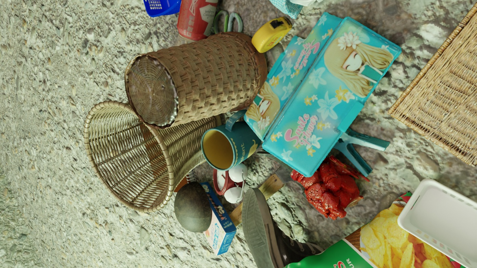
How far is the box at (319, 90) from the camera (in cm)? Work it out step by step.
Endpoints: (361, 23), (271, 154)
True span ≈ 24.6 cm
Span in pixels = √((361 - 271)² + (154 - 23)²) = 159 px
Focal length ≈ 340 px
Distance = focal length · true span / span in pixels = 340 · 24.6 / 159 = 52.6 cm
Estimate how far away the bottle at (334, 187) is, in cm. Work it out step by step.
Endpoints: (292, 170), (345, 216)
True span ≈ 11.7 cm
Span in pixels = √((345 - 292)² + (216 - 170)²) = 70 px
Distance = focal length · true span / span in pixels = 340 · 11.7 / 70 = 56.8 cm
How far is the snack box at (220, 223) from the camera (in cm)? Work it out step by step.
Endpoints: (200, 183), (231, 241)
True span ≈ 15.6 cm
Span in pixels = √((231 - 200)² + (241 - 183)²) = 66 px
Distance = focal length · true span / span in pixels = 340 · 15.6 / 66 = 80.4 cm
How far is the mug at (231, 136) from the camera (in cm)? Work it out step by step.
Endpoints: (205, 158), (251, 129)
True span ≈ 10.7 cm
Span in pixels = √((251 - 205)² + (158 - 129)²) = 54 px
Distance = focal length · true span / span in pixels = 340 · 10.7 / 54 = 67.4 cm
